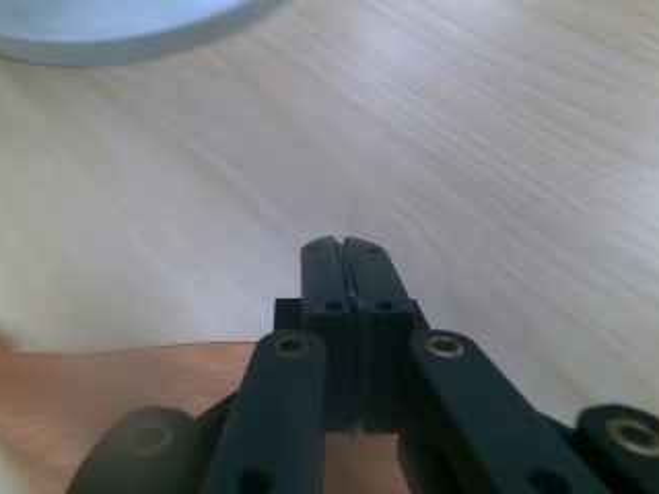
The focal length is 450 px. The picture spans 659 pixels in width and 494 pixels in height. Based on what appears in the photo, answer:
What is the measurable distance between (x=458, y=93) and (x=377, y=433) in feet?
0.512

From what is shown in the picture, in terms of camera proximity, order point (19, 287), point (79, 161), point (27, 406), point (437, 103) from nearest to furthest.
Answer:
point (27, 406) < point (19, 287) < point (79, 161) < point (437, 103)

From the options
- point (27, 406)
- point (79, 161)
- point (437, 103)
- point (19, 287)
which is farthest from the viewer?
point (437, 103)

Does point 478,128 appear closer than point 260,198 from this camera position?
No

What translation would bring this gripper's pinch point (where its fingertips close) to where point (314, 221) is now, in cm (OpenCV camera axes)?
(-0.7, -1.5, 4.1)

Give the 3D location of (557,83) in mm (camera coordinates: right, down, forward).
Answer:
(97, -70, 197)

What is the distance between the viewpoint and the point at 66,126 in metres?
0.175

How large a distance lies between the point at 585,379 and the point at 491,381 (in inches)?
3.27

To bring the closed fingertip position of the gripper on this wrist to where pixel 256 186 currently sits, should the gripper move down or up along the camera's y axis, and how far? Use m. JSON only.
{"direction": "up", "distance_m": 0.028}

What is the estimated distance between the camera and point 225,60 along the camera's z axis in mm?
199

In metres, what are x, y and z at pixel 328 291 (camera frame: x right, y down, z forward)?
(0.000, 0.008, 0.084)

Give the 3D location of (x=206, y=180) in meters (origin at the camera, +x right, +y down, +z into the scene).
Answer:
(-0.045, -0.025, 0.162)

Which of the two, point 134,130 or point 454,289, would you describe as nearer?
point 454,289

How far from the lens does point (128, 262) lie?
142mm

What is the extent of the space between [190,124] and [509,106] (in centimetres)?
13.1

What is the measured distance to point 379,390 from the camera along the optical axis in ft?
0.256

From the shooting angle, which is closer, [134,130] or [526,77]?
[134,130]

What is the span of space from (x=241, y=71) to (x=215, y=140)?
0.144 feet

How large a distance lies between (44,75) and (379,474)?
0.694 feet

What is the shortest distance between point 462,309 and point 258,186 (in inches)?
3.19

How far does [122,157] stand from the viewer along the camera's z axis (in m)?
0.167

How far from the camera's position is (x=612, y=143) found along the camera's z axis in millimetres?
179

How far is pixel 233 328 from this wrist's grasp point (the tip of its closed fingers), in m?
0.040

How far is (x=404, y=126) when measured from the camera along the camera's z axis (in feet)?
0.591

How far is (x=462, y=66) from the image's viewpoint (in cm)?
20.2

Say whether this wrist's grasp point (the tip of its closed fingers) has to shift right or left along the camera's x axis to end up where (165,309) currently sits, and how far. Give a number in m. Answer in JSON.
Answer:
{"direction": "left", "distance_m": 0.052}

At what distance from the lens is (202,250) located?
14.6 cm
